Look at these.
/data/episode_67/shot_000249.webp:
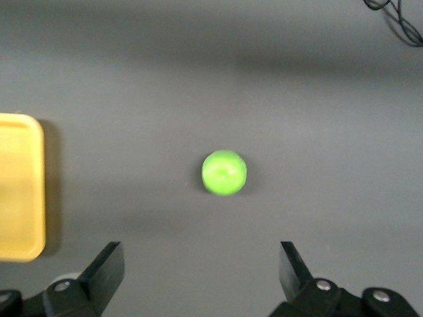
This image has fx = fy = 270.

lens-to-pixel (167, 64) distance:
46cm
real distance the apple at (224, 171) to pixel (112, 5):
34cm
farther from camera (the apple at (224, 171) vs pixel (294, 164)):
pixel (294, 164)
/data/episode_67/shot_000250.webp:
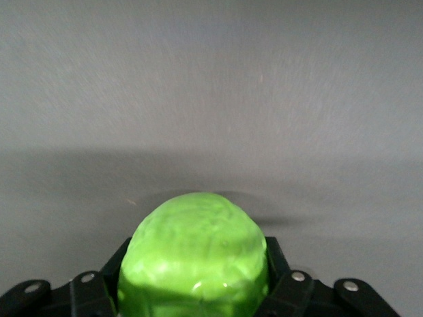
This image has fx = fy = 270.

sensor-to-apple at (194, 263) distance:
11cm
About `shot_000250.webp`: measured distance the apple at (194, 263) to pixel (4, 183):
14cm
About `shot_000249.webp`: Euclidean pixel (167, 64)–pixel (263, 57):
17cm
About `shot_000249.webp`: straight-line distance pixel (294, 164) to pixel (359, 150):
12cm
